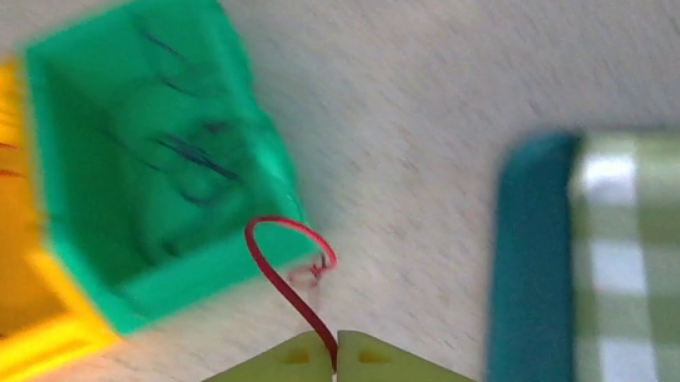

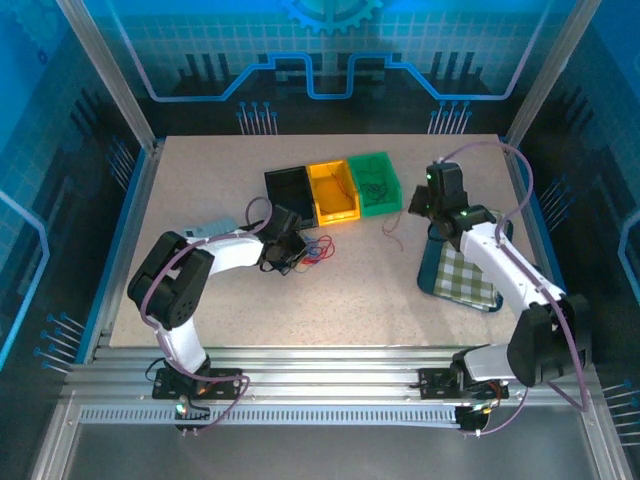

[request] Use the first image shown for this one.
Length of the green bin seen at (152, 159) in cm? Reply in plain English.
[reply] It measures roughly 18.1 cm.
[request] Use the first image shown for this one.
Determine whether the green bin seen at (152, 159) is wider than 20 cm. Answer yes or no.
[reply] no
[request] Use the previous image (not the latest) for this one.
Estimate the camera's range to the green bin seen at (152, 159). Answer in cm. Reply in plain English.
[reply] Close to 33.4 cm.
